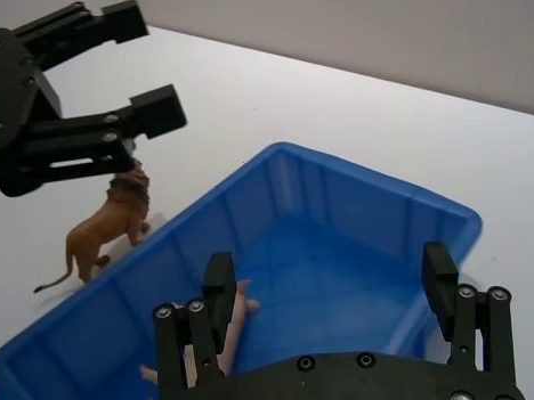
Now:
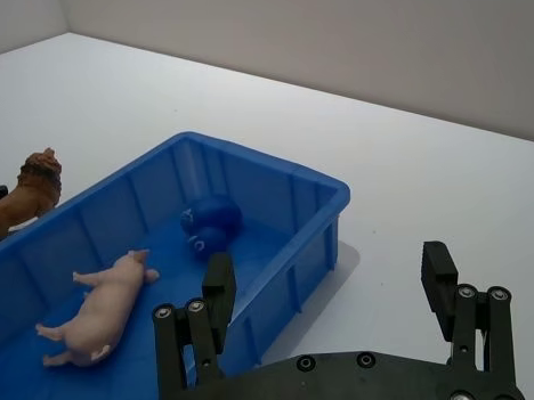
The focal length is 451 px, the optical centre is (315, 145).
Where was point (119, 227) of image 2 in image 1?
[214, 250]
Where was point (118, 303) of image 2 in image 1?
hidden
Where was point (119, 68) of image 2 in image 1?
[193, 63]
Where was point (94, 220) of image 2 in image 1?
[190, 244]
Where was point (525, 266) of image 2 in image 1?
out of view
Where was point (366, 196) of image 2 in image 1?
[480, 214]
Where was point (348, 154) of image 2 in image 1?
[452, 162]
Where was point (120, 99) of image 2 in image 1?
[197, 97]
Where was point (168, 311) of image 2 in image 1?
on the gripper
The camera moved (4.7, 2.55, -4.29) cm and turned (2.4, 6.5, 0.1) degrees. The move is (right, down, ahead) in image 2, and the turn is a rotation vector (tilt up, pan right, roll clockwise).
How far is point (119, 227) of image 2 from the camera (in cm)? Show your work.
Match in image 1: (214, 250)
Lens distortion: small
Without the rotation = (214, 250) rotated by (-2.4, -6.5, -0.1) degrees = (157, 274)
Parallax in y = 274 - 227 = 47 px
Pixels from centre = 274 - 145 = 129 px
Depth = (focal length * move down - pixels from centre * move ahead) / parallax = (451 * 2.55 - 129 * (-4.29)) / 47 = (1150.05 - (-553.41)) / 47 = 1703.46 / 47 = 36.2 cm
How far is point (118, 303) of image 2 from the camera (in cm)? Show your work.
Match in image 1: hidden, so can't triangulate
Depth by eye ≈ 30.5 cm
